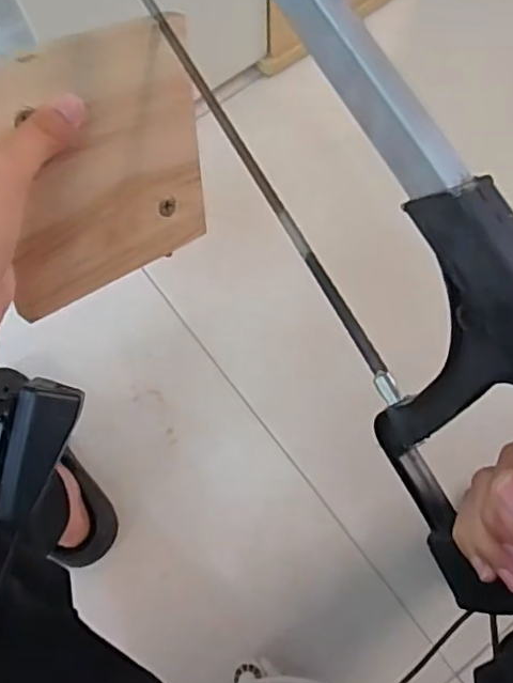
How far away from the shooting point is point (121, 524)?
770mm

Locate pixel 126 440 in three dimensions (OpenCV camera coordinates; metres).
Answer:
(-0.168, 0.130, 0.801)

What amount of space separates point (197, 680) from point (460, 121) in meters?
1.08

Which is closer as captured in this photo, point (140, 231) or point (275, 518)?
point (140, 231)

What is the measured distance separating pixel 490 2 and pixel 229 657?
1132 millimetres

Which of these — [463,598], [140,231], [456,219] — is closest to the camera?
[456,219]

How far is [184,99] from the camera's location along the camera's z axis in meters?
0.38

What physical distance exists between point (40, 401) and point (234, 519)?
0.52m

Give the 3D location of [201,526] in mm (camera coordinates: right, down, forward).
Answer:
(-70, 235, 782)

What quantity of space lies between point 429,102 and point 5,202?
1095 mm

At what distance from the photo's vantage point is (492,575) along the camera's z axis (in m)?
0.25

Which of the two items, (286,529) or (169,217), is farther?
(286,529)

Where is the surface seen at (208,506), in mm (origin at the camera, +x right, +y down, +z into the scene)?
(-61, 212, 790)

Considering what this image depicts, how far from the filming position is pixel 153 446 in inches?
31.42

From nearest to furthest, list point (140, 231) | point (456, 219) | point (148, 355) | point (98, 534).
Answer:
1. point (456, 219)
2. point (140, 231)
3. point (98, 534)
4. point (148, 355)

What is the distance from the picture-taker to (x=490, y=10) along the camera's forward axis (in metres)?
1.10

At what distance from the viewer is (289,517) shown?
78.4 centimetres

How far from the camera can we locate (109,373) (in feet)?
2.96

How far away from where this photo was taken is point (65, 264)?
371mm

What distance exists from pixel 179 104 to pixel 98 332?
0.56 m

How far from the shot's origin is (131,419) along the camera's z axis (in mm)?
807

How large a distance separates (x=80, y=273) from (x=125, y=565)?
49.2 centimetres

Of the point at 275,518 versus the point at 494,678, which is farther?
the point at 275,518
